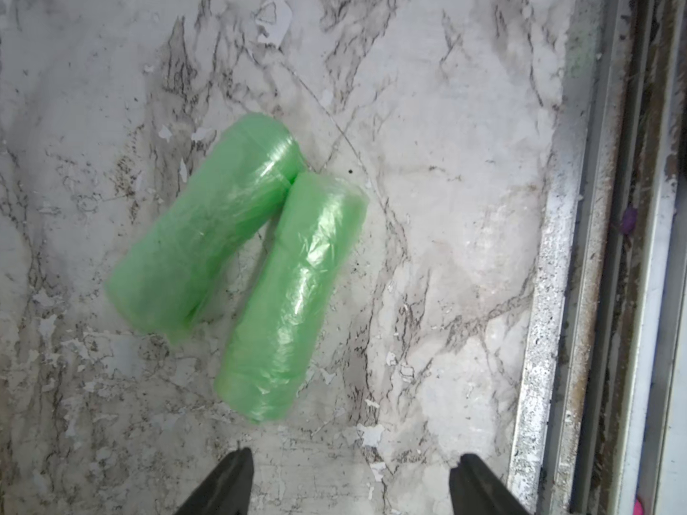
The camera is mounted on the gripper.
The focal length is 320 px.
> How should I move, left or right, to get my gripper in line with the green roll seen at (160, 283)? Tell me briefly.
The green roll seen at (160, 283) is positioned to the gripper's left.
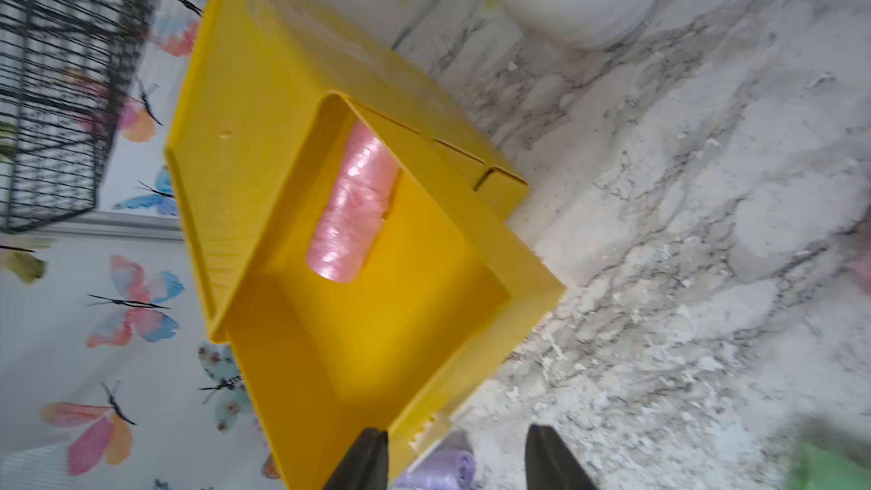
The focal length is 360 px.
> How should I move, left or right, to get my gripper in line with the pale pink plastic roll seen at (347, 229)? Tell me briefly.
The pale pink plastic roll seen at (347, 229) is positioned to the gripper's left.
